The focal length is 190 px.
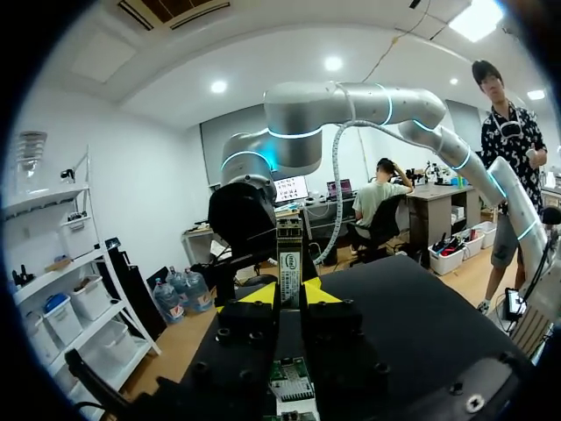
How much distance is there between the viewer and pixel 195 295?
162.4 centimetres

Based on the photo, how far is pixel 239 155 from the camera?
1.019 feet

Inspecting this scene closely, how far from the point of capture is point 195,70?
1354 millimetres

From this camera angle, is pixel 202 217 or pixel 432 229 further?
pixel 202 217

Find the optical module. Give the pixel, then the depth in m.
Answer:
[289, 261], 0.104 m

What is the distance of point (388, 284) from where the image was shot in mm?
464

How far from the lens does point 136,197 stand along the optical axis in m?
1.67

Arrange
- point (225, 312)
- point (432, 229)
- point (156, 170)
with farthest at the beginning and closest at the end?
point (156, 170)
point (432, 229)
point (225, 312)

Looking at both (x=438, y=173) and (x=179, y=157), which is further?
(x=179, y=157)

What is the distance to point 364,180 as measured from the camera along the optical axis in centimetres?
281.2

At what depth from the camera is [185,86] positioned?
1.57m

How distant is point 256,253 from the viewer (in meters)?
0.23

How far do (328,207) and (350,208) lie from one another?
1.191 ft

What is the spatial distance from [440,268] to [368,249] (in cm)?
90.6

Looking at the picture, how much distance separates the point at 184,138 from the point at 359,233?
127.98 inches

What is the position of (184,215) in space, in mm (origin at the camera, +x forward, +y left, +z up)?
(2631, 1686, -14)

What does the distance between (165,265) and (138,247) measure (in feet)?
1.61

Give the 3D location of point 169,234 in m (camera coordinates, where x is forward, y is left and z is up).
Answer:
(2.210, 1.696, -0.286)
